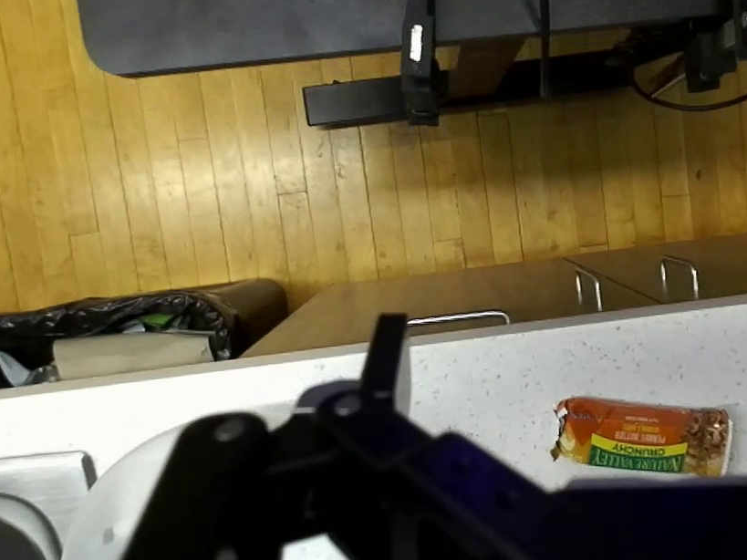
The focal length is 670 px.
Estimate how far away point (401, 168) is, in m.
1.30
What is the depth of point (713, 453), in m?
0.48
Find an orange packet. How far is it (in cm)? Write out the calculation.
Location: (622, 435)
Endpoints: (559, 429), (730, 444)
Apparent size = sqrt((730 - 559)^2 + (444 - 429)^2) = 172 px
True size ≈ 12.2 cm
Distance = focal length * true size / apparent size = 670 * 12.2 / 172 = 47.5 cm
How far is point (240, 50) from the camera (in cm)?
40.8
